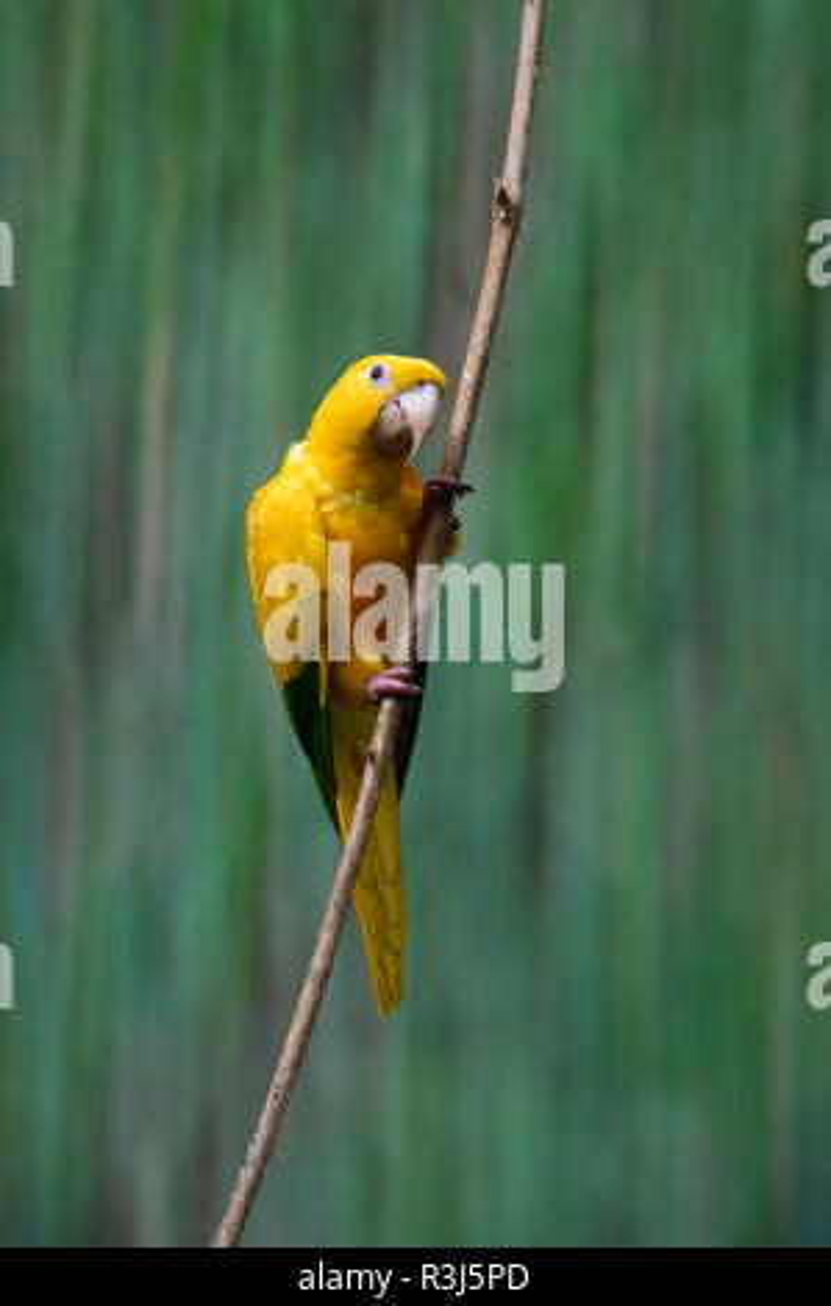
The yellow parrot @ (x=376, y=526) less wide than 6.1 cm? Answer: No
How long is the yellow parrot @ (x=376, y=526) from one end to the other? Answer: Approx. 32.0 cm
